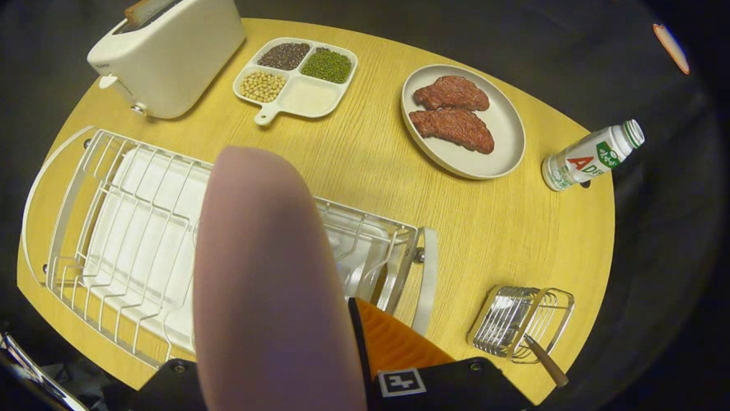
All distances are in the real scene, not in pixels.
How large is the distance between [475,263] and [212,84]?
0.479 metres

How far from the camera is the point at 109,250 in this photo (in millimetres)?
233

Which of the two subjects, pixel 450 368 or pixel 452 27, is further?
pixel 452 27

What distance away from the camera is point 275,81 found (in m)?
0.334

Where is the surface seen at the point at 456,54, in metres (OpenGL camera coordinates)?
(0.189, 0.331, -0.428)

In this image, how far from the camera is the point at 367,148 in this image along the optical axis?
1.101ft

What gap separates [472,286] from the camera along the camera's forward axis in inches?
11.99

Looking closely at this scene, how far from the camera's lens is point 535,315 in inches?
12.06

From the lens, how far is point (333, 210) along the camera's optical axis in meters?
0.295

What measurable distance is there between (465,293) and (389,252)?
119 mm

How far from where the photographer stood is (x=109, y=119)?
284 millimetres

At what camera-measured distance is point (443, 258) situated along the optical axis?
0.310m

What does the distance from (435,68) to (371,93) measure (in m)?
0.119

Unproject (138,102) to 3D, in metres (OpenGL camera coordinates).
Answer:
(-0.294, 0.158, -0.238)

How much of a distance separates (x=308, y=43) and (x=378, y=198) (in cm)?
32.0

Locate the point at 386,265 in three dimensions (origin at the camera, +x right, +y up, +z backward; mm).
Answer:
(25, -76, -291)

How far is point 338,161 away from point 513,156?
9.94 inches

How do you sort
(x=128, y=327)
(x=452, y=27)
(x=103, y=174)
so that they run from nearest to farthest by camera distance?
(x=128, y=327), (x=103, y=174), (x=452, y=27)

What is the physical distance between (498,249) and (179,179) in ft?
1.379

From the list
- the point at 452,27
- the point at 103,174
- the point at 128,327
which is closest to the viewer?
the point at 128,327

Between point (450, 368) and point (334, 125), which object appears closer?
point (450, 368)

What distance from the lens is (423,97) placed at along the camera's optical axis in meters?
0.349

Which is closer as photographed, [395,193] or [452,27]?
[395,193]
